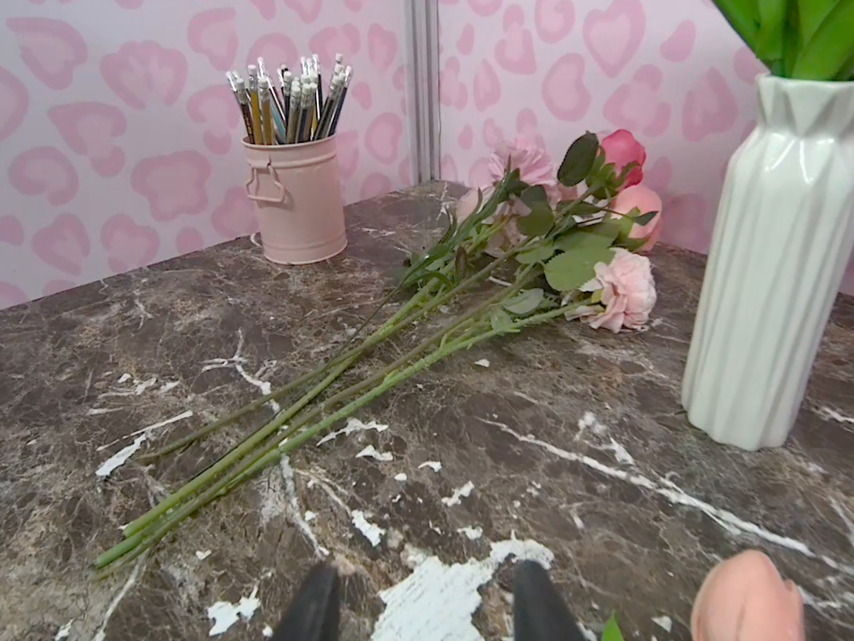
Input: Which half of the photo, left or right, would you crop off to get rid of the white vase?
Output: right
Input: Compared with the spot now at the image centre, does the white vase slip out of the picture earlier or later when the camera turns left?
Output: earlier
